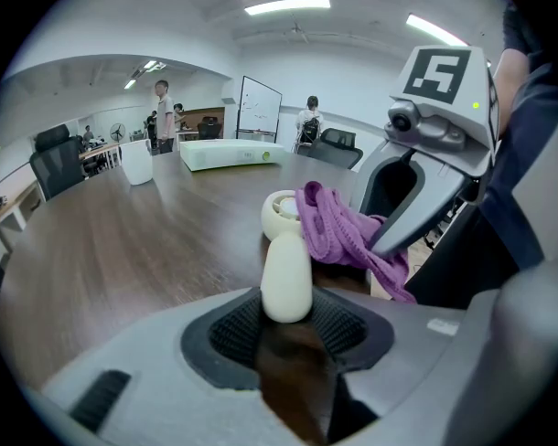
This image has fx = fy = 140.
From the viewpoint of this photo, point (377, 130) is 209.8 cm away.
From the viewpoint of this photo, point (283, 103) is 252.9 cm away.
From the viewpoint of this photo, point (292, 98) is 239.3 cm away.
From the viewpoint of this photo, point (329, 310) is 7.3 cm away.
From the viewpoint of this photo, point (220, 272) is 12.3 cm away.
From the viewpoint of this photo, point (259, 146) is 40.3 cm away.
